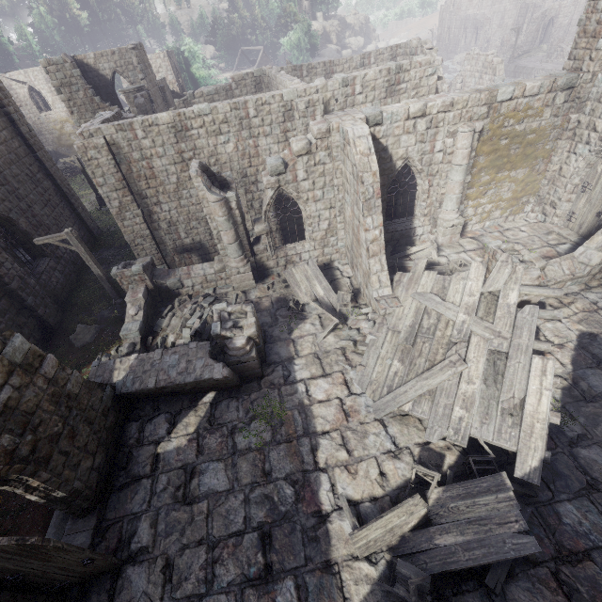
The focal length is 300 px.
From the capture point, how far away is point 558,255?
42.6 ft

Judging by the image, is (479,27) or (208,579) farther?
(479,27)

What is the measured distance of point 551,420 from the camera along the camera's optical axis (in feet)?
23.7

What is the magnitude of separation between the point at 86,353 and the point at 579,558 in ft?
56.2

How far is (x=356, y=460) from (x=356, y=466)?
147mm

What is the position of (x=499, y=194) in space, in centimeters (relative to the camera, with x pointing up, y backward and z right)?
(502, -1416, 936)

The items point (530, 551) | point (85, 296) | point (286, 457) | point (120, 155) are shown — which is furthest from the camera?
point (85, 296)

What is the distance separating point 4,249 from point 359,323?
1630cm

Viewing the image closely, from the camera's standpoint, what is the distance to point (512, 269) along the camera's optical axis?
30.9 feet

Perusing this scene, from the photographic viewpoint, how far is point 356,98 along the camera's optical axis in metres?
14.1

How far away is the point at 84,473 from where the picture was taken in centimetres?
789

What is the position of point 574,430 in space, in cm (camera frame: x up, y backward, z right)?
(-341, -794, 721)

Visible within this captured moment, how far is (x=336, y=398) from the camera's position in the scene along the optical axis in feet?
31.3

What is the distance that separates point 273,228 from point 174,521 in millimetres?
13920

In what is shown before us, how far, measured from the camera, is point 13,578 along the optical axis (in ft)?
18.3

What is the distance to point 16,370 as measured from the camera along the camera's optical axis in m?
6.68

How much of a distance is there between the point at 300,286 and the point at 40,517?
10.9 meters

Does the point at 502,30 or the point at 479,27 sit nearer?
the point at 479,27

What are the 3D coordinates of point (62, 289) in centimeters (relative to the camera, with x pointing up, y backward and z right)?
(66, -1692, -1341)

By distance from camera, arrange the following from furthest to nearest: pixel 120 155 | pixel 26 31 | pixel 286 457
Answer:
pixel 26 31, pixel 120 155, pixel 286 457

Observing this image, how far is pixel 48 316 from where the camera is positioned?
14.8 m

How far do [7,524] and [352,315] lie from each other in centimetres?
1240

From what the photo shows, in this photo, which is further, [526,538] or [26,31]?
[26,31]
